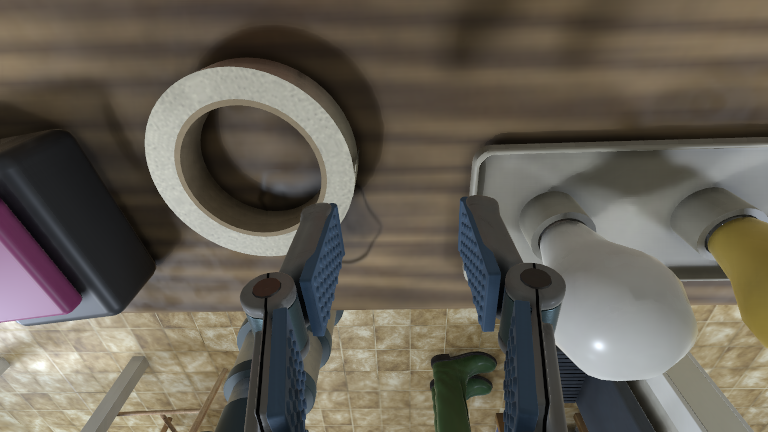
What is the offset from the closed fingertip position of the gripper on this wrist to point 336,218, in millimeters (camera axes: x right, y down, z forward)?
(-23, -10, 3)

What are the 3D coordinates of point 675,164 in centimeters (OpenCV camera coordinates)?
(17.2, -3.0, 22.0)

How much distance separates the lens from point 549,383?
0.081 meters

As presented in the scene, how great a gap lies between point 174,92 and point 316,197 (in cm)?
9.1

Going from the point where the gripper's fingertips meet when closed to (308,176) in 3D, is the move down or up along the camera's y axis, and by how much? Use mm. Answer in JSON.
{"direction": "up", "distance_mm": 36}

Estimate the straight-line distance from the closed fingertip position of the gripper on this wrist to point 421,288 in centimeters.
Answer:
15.2

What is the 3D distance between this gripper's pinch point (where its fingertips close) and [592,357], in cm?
9.5

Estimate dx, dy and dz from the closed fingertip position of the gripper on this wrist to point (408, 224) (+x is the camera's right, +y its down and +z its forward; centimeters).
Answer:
(1.1, -0.5, 11.4)

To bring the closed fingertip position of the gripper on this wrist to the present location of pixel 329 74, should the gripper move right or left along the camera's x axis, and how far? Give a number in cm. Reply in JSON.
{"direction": "left", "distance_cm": 3.5}

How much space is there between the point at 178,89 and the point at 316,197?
9.1 cm

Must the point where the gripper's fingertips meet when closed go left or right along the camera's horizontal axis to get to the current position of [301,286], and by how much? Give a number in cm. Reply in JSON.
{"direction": "left", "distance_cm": 2.9}

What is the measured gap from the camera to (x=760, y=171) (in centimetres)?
22.1

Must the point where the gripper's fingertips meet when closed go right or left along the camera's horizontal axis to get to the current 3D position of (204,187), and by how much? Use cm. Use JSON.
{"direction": "left", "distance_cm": 11.3}

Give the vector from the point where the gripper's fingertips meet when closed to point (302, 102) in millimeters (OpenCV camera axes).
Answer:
(-46, -67, 47)

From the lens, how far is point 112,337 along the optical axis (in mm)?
1672

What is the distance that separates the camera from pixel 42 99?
210 millimetres

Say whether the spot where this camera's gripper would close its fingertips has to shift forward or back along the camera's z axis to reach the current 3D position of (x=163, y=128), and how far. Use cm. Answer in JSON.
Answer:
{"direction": "forward", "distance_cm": 5.5}

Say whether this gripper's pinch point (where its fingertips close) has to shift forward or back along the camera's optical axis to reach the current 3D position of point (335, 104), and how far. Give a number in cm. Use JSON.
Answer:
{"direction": "forward", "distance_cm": 6.9}

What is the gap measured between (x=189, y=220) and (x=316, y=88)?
0.109 meters

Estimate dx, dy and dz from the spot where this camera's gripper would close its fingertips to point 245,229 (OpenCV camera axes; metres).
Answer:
(-0.089, -0.003, 0.089)
